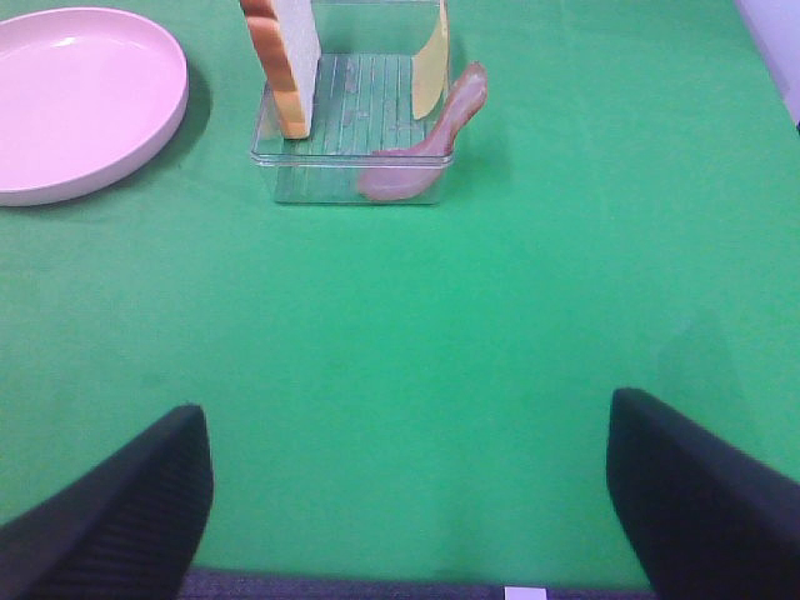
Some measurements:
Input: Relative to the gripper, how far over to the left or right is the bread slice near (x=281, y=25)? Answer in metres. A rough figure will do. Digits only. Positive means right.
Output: -0.07
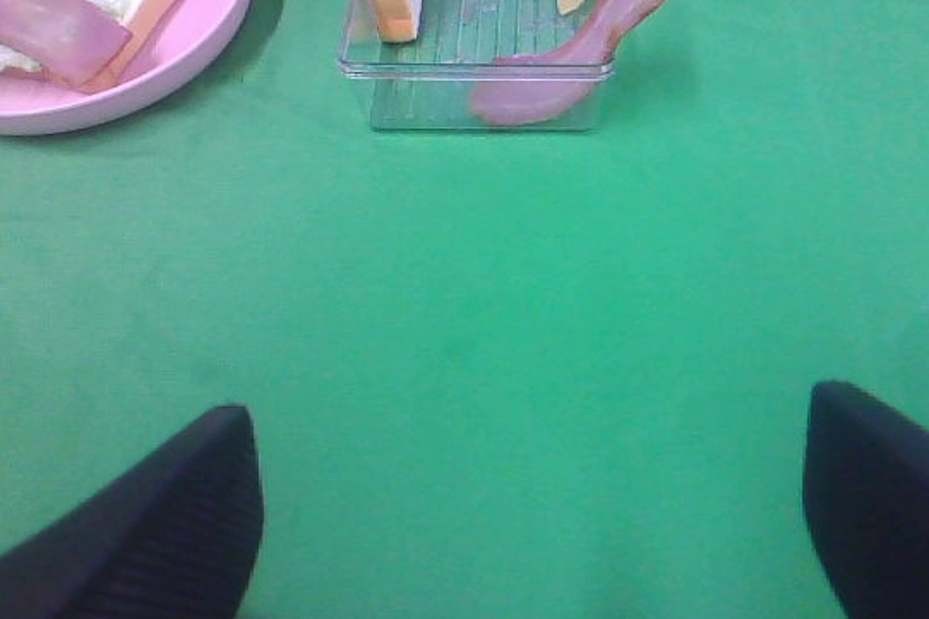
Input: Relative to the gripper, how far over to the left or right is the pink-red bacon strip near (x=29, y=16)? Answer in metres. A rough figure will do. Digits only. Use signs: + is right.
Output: -0.24
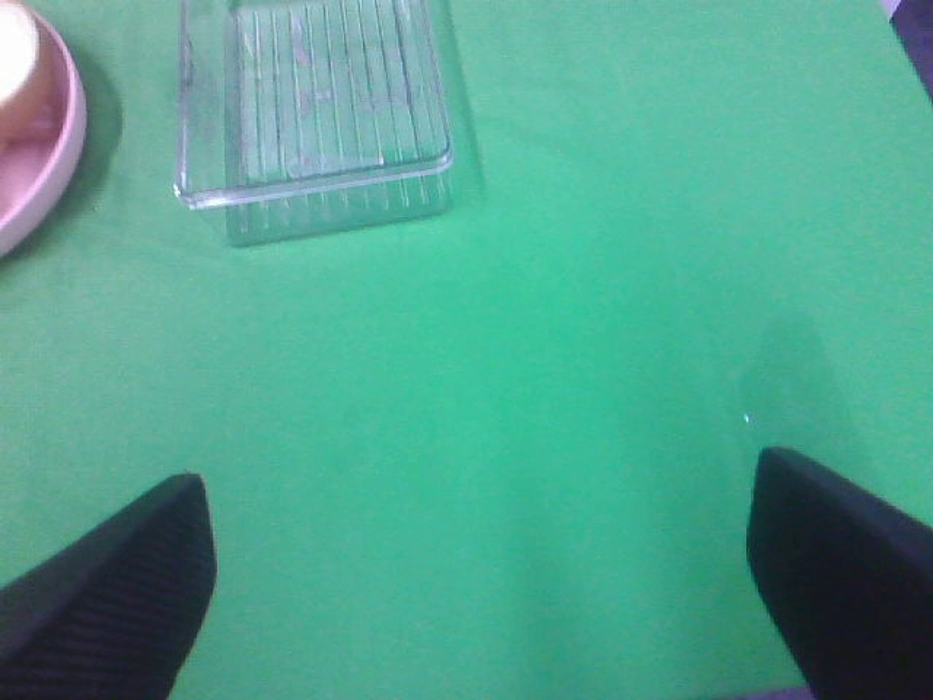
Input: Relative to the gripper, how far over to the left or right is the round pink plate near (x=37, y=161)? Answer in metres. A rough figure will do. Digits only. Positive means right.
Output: -0.23
